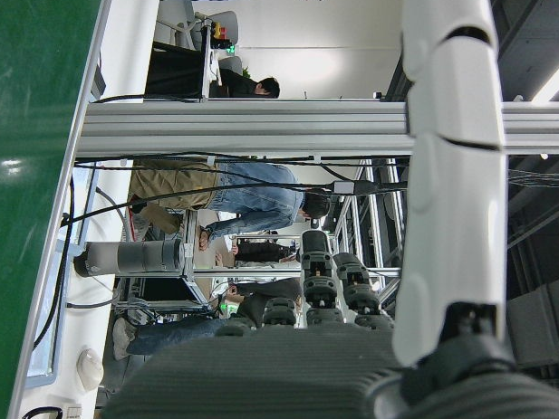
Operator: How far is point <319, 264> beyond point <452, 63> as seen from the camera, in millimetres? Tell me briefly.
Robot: Subtracting the depth of point <452, 63> from that of point <319, 264> gives 143 mm.
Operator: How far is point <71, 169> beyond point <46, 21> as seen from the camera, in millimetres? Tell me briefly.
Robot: Subtracting the depth of point <46, 21> from that of point <71, 169> gives 45 mm.
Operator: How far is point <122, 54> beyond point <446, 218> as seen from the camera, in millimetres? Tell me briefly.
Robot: Subtracting the depth of point <446, 218> from that of point <122, 54> gives 1129 mm.
